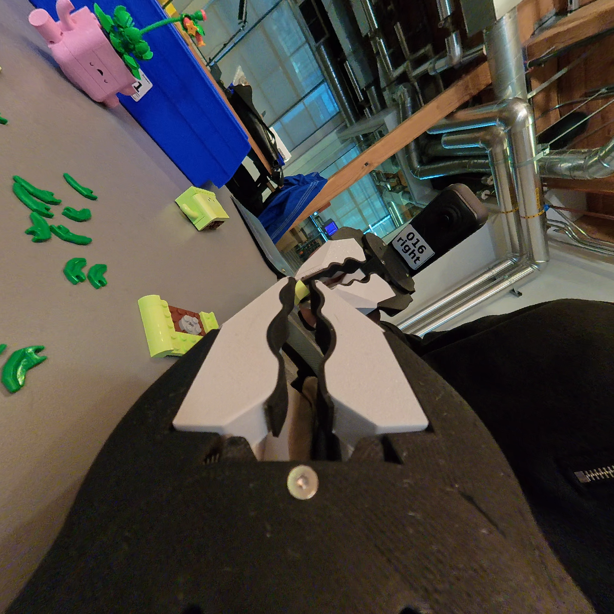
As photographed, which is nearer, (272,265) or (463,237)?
(463,237)

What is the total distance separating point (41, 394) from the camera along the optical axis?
9.4 cm

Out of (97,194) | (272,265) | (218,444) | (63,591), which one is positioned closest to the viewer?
(63,591)

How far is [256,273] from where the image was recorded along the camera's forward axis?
0.41m

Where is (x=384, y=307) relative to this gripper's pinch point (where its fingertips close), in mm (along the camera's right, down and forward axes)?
(60, 15, 48)

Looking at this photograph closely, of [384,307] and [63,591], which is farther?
[384,307]

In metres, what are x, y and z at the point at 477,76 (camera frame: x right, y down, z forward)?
(1.573, -2.121, 2.375)

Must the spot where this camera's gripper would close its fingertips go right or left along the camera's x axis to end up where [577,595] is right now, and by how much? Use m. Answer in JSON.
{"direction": "right", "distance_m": 0.043}

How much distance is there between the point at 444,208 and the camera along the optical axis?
0.730ft

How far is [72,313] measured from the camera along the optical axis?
0.396ft

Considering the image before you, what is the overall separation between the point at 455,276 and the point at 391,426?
3.64 meters

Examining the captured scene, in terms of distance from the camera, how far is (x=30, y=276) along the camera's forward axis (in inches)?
4.49

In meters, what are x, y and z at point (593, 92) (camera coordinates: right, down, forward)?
(2.539, -1.901, 2.283)

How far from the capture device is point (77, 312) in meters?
0.12

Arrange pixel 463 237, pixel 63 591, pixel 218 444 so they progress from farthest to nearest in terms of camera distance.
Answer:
pixel 463 237
pixel 218 444
pixel 63 591

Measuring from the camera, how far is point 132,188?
0.757ft

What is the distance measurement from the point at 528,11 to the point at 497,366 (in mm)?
3416

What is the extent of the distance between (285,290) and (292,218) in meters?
2.15

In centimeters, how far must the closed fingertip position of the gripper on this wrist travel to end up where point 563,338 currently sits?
31.0

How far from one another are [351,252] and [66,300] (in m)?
0.18

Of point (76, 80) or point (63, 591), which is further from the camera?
point (76, 80)

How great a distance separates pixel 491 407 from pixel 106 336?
0.33 metres

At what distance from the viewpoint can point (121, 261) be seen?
168 millimetres

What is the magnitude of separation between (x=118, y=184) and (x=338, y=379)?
25.0 cm

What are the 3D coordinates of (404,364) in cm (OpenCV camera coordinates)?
(3.1, 1.8, 8.2)

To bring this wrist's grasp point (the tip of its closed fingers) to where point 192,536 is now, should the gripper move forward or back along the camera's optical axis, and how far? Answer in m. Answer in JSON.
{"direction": "back", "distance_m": 0.109}

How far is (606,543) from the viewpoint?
169mm
